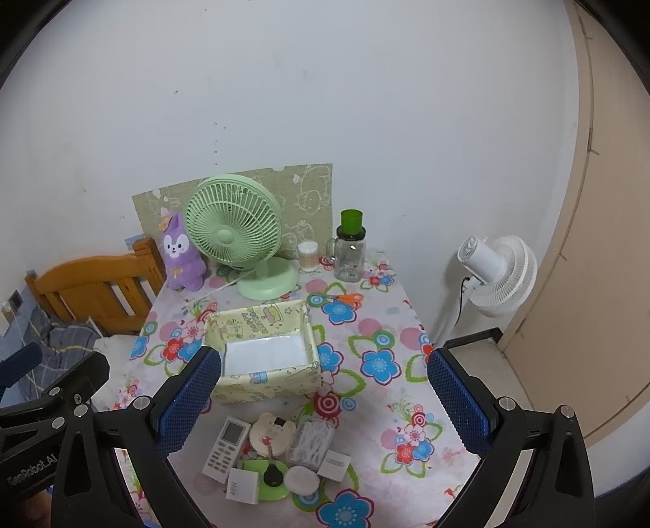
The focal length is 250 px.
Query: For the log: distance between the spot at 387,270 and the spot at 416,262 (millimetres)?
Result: 210 mm
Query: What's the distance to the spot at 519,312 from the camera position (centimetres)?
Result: 105.9 cm
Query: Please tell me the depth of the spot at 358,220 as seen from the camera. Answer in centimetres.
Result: 56.8 cm
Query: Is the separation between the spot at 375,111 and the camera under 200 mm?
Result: no
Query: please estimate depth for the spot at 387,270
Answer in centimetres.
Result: 70.4 cm
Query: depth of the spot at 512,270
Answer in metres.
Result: 0.613 m
